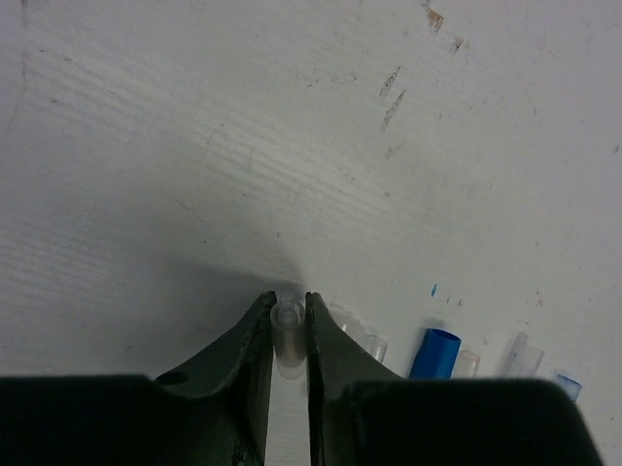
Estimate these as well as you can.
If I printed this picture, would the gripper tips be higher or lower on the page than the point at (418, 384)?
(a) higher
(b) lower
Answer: (a) higher
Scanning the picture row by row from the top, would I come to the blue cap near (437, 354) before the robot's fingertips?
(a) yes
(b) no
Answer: (b) no
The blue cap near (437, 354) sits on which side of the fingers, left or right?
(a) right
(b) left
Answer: (a) right
